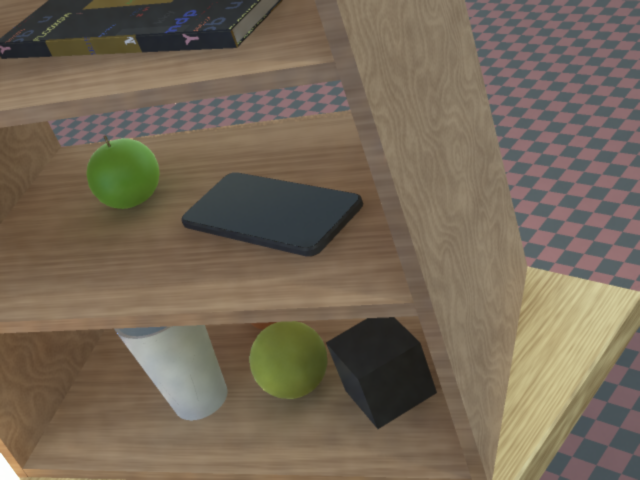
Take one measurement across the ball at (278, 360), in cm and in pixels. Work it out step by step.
Physical size ≈ 6.5 cm
Edges: (250, 360), (327, 360)
Size in pixels = 327 - 250 = 77 px
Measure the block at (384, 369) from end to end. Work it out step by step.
Physical size ≈ 8.1 cm
Edges: (358, 324), (408, 410)
Size in pixels = √((408 - 358)² + (410 - 324)²) = 99 px
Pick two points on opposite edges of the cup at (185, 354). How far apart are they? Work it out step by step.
Physical size ≈ 5.9 cm
Edges: (152, 379), (209, 338)
Size in pixels = √((209 - 152)² + (379 - 338)²) = 70 px
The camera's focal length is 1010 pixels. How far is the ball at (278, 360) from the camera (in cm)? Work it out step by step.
Depth = focal length · physical size / size in pixels = 1010 · 6.5 / 77 = 85.3 cm
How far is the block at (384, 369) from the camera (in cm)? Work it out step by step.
Depth = focal length · physical size / size in pixels = 1010 · 8.1 / 99 = 82.6 cm
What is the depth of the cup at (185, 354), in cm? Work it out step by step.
Depth = focal length · physical size / size in pixels = 1010 · 5.9 / 70 = 85.1 cm
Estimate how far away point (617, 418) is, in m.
1.570
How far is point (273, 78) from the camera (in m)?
0.565
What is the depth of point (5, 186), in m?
0.912
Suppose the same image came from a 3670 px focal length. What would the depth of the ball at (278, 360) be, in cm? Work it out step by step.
Depth = focal length · physical size / size in pixels = 3670 · 6.5 / 77 = 309.8 cm
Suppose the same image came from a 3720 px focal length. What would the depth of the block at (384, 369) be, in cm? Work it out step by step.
Depth = focal length · physical size / size in pixels = 3720 · 8.1 / 99 = 304.4 cm
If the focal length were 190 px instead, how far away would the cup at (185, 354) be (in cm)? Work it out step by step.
Depth = focal length · physical size / size in pixels = 190 · 5.9 / 70 = 16.0 cm
